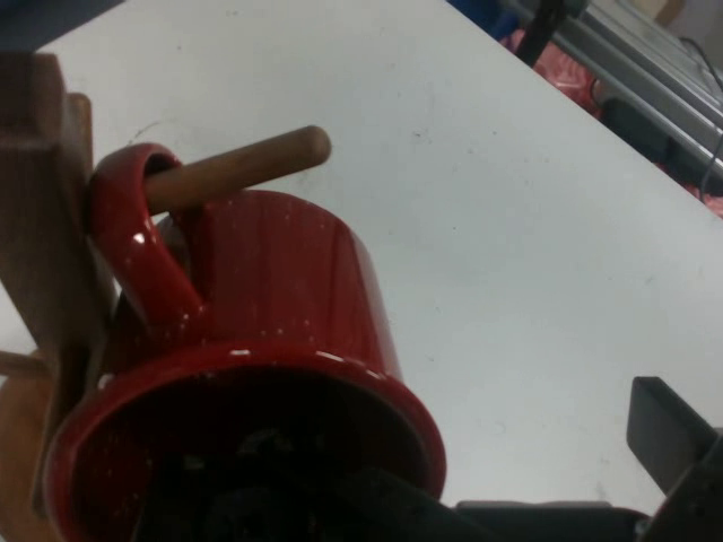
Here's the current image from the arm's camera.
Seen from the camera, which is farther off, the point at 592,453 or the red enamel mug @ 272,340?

the point at 592,453

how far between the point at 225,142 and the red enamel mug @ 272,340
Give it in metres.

around 0.39 metres

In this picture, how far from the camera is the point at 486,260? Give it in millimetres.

around 520 millimetres

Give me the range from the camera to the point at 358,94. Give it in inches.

around 22 inches

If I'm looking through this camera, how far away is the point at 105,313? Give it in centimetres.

around 20 centimetres

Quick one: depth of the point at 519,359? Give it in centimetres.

around 49 centimetres

